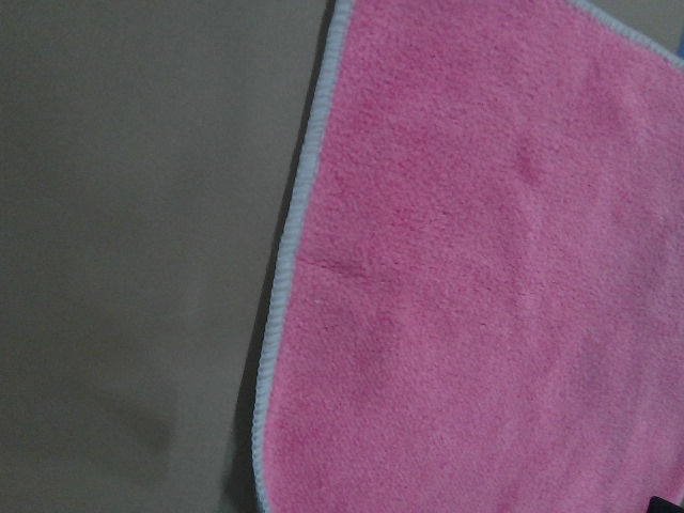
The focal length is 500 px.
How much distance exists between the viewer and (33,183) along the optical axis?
0.141 m

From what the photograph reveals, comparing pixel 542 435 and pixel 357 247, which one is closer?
pixel 357 247

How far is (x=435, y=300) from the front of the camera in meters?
0.190

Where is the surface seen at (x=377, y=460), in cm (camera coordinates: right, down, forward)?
(1.4, 7.6, 18.7)

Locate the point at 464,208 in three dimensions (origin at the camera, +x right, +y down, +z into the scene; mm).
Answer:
(47, -19, 191)

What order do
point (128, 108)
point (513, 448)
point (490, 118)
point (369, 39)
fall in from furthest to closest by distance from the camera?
1. point (513, 448)
2. point (490, 118)
3. point (369, 39)
4. point (128, 108)

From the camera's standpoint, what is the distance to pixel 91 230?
0.148m

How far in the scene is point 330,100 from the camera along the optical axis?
0.169 meters

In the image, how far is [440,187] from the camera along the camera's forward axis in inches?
7.35

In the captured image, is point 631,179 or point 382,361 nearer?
point 382,361

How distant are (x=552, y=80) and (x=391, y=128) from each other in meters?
0.076

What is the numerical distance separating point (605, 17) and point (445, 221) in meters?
0.116

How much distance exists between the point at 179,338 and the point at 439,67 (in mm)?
132

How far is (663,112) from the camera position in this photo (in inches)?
8.88

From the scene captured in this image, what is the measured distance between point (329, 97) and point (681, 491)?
0.890ft

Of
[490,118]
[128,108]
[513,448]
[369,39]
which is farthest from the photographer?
[513,448]

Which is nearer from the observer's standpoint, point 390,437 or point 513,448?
point 390,437

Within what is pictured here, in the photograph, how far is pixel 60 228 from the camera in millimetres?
145

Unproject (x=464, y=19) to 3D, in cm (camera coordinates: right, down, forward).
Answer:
(4.5, -8.9, 18.4)

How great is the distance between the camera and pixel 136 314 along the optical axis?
0.509ft

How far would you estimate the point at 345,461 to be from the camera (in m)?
0.182

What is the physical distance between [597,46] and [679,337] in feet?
0.482
